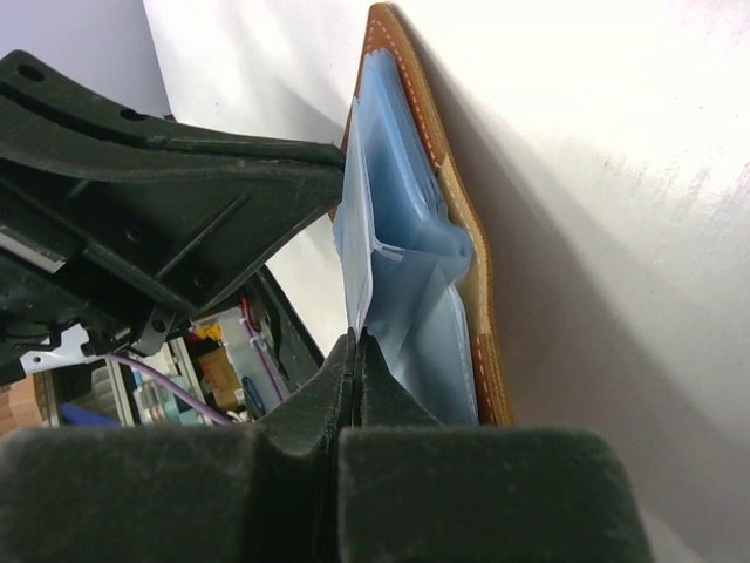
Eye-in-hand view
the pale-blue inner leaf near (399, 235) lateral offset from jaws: 0.01 m to the right.
